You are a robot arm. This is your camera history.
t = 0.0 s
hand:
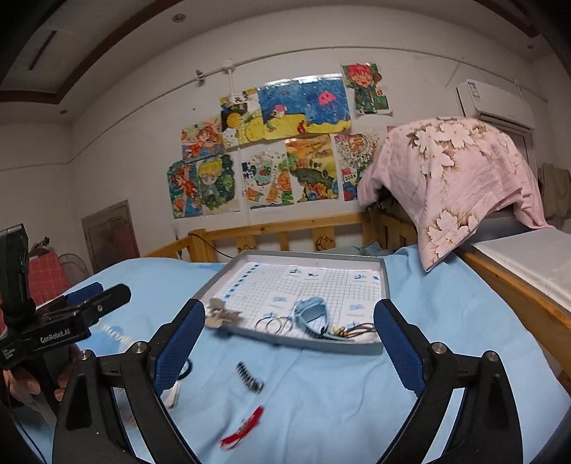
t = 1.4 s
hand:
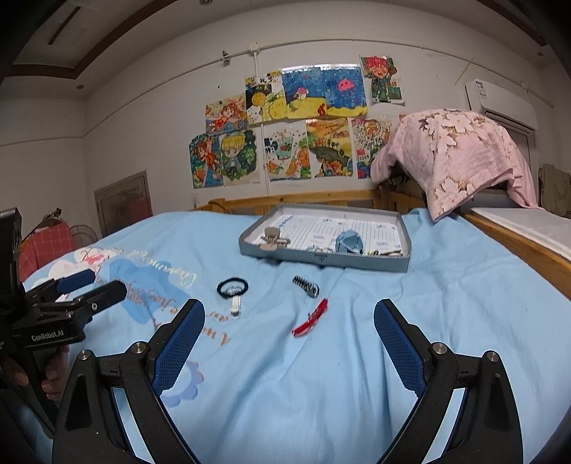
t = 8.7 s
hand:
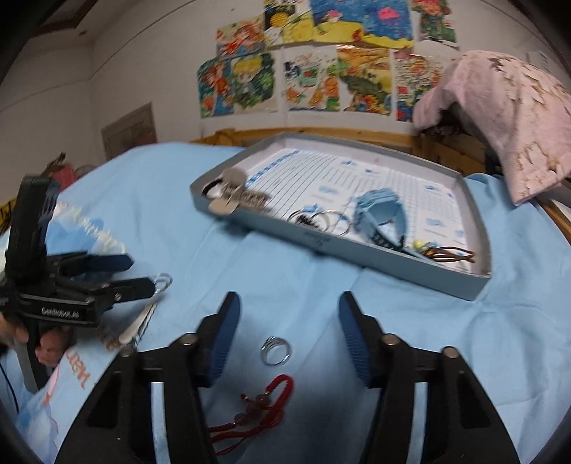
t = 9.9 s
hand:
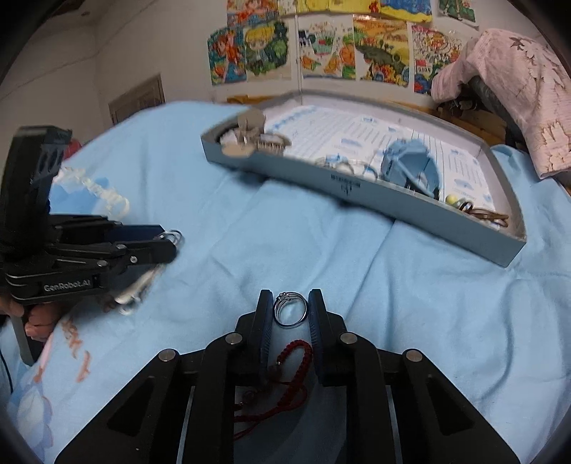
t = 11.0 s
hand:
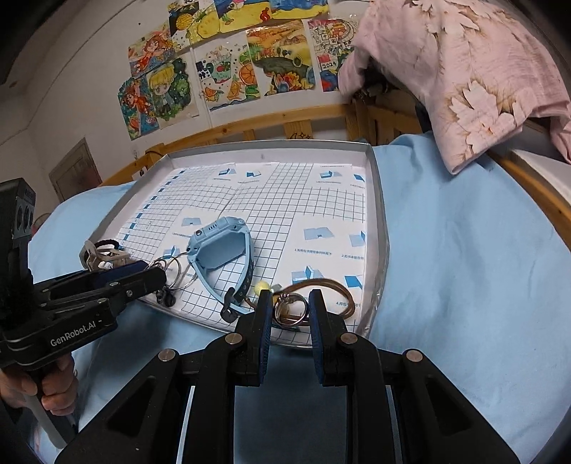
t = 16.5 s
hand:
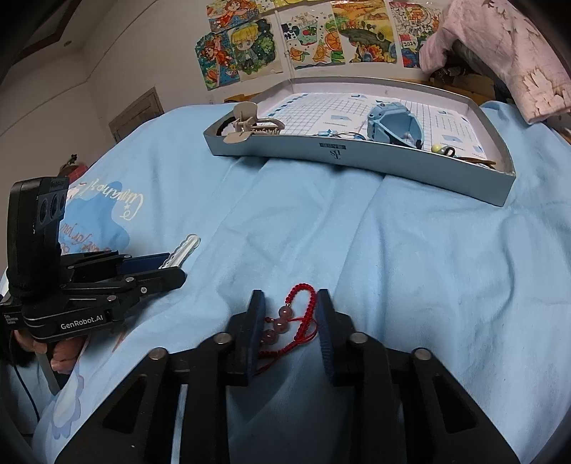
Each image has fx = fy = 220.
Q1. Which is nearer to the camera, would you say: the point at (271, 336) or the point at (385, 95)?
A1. The point at (271, 336)

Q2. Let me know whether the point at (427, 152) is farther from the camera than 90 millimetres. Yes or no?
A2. Yes

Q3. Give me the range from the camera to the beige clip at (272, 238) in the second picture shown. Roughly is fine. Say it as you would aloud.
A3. Four hundred twenty-seven millimetres

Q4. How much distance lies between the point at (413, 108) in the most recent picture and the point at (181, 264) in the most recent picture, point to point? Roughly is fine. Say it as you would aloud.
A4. Three hundred sixty-eight millimetres

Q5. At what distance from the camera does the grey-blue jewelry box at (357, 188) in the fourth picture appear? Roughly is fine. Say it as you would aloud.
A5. One hundred sixty-two millimetres

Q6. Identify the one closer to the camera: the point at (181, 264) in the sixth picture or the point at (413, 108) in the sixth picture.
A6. The point at (181, 264) in the sixth picture

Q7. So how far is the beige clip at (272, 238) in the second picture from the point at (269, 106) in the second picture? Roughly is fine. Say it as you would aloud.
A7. One thousand one hundred thirty-six millimetres

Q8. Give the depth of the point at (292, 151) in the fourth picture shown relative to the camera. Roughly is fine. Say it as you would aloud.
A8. Two hundred thirty-six millimetres

